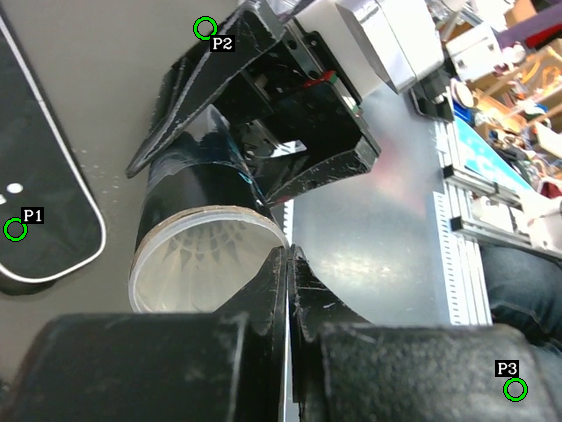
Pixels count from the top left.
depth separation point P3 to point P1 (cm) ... 29.4
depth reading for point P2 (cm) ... 56.1
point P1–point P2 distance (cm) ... 41.7
